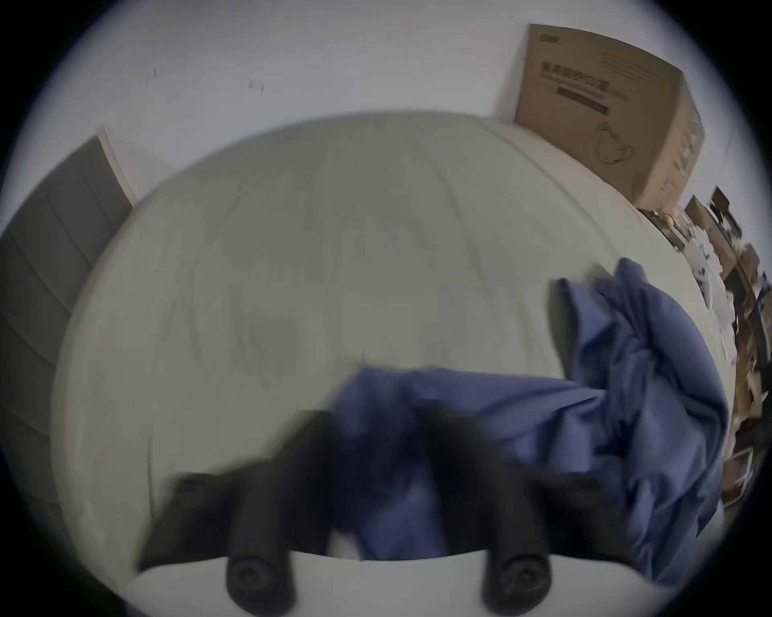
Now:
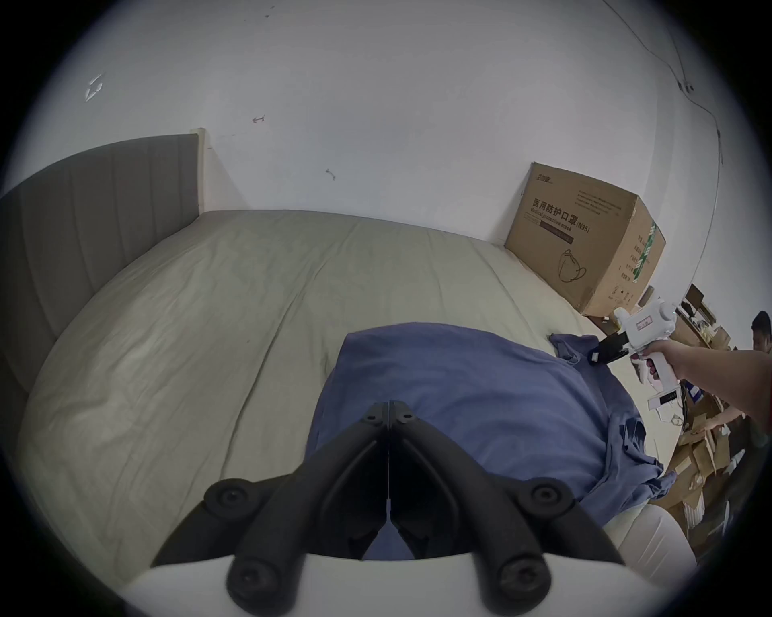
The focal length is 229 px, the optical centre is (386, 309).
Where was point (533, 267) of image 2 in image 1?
[560, 145]
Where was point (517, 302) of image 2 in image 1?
[567, 192]
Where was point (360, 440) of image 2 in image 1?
on the gripper
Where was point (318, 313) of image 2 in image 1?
[201, 308]
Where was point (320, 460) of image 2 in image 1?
on the gripper
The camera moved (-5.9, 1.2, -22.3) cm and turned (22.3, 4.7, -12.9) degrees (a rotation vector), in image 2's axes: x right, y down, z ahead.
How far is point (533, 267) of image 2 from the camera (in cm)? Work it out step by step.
In image 1: (560, 145)
Lens distortion: too large to triangulate
Depth ≈ 89.9 cm
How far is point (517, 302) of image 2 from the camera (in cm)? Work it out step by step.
In image 1: (567, 192)
Lens distortion: too large to triangulate
Depth ≈ 55.1 cm
